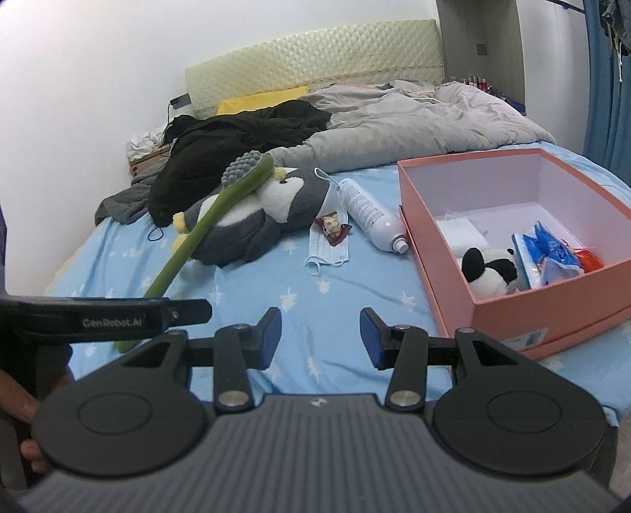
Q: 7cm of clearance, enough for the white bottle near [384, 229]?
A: Yes.
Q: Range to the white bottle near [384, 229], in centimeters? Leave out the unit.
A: 44.9
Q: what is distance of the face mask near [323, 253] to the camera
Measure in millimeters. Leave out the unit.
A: 498
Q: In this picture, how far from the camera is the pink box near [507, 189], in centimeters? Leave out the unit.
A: 47.9
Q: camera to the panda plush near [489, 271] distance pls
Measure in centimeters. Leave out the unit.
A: 28.5
